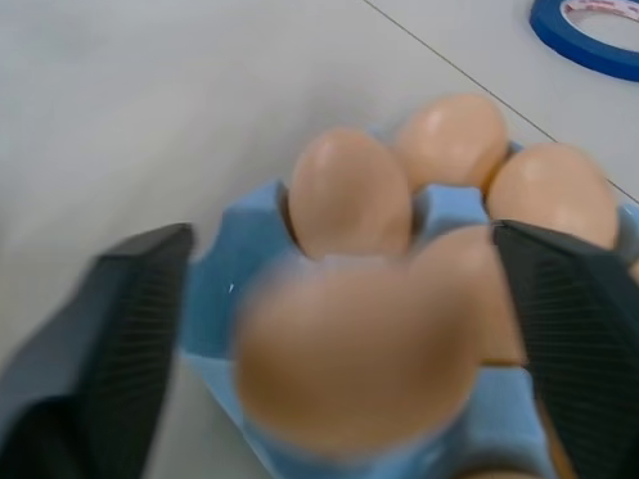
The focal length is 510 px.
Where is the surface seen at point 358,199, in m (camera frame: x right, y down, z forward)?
(0.012, -0.012, 0.156)

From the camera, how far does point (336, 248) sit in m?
0.15

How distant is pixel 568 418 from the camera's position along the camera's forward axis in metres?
0.08

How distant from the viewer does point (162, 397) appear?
0.08 metres

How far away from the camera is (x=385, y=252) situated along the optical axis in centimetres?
15.8

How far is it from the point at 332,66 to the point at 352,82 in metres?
0.02

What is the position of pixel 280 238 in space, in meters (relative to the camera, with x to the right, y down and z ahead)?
(-0.012, -0.001, 0.155)

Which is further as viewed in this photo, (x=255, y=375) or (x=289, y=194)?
(x=289, y=194)

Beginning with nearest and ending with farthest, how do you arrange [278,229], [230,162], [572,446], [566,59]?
[572,446]
[278,229]
[230,162]
[566,59]

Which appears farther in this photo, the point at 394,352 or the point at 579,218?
the point at 579,218

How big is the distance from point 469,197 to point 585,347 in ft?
0.34

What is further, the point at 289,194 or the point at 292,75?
the point at 292,75

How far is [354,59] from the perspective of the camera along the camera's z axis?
27.3 centimetres

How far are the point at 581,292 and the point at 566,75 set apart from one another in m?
0.26

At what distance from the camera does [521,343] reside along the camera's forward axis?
0.293 feet

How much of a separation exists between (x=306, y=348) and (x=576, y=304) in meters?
0.05

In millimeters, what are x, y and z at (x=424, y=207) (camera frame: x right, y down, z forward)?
(35, -11, 169)

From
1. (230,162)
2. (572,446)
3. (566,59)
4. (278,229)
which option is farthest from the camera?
(566,59)

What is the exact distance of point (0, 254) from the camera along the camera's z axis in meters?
0.18

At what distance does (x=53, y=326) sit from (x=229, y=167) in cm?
15.3

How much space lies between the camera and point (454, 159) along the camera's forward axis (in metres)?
0.18

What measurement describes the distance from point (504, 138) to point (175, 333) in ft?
0.48

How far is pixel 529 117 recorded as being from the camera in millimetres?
260
